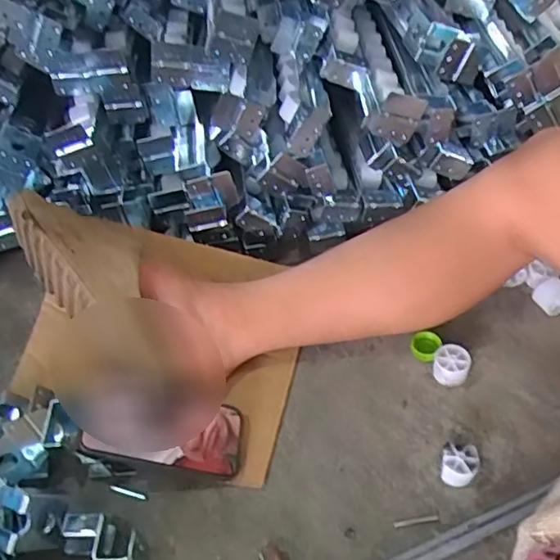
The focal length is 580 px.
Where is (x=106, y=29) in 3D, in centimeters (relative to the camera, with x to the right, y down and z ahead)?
(-22.2, -32.0, 74.5)

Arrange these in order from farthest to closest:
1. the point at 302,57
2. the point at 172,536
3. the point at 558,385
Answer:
the point at 302,57 → the point at 558,385 → the point at 172,536

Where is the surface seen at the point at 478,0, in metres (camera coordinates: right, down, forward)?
(0.235, -0.331, 0.692)

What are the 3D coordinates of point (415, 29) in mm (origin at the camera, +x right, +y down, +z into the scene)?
(156, -287, 672)

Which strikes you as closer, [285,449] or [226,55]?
[285,449]

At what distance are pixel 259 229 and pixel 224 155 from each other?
0.10 m

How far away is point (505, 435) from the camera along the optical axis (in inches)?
21.51

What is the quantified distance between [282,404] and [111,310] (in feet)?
0.64

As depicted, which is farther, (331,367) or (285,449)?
(331,367)

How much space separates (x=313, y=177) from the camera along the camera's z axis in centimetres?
65.5

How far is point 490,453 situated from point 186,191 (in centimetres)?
43.3

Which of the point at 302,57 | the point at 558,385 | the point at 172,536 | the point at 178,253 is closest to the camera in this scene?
the point at 172,536

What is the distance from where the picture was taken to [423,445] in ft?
1.81

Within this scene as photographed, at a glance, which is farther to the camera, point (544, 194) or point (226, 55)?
point (226, 55)

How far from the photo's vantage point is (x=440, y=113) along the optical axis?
24.15 inches

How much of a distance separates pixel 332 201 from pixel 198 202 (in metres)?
0.16

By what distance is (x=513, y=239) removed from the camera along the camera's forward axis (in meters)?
0.54

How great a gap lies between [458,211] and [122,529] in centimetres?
42.7

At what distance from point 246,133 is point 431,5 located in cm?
28.3

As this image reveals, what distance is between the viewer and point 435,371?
58.7 centimetres

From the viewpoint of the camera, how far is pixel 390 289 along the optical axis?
568 millimetres

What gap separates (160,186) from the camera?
0.75m

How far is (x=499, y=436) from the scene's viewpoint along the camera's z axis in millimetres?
547
